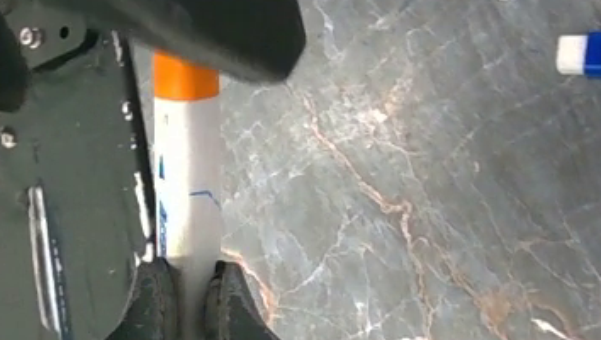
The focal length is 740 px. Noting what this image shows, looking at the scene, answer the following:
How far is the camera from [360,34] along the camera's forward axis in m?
0.28

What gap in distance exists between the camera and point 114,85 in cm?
33.7

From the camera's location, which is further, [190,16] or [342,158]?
[342,158]

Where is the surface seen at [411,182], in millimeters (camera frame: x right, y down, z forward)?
(39, 5, 271)

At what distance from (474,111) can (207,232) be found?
5.81 inches

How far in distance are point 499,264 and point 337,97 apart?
0.09m

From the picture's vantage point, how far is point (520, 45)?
0.26 metres

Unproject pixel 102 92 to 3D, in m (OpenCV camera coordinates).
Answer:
(-0.094, -0.037, 0.341)

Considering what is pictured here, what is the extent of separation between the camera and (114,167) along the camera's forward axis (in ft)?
1.10

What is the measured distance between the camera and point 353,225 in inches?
11.03

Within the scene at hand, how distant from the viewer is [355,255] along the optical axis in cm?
27.9

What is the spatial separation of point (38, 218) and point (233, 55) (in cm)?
27.9

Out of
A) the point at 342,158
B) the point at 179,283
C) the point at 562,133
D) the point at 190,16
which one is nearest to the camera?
the point at 190,16

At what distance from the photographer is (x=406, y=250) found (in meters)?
0.27

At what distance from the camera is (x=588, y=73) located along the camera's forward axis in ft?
0.78

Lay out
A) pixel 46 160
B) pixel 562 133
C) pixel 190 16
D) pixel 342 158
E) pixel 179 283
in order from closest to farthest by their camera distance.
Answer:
1. pixel 190 16
2. pixel 179 283
3. pixel 562 133
4. pixel 342 158
5. pixel 46 160

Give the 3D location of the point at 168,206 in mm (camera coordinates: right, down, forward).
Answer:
(-25, 7, 138)

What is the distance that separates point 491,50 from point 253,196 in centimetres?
10.6

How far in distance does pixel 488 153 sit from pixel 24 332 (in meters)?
0.24

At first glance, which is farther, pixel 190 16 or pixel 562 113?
pixel 562 113

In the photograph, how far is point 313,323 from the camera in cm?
28.6

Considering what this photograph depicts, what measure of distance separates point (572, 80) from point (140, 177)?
0.18 m

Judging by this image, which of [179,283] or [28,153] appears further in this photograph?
[28,153]
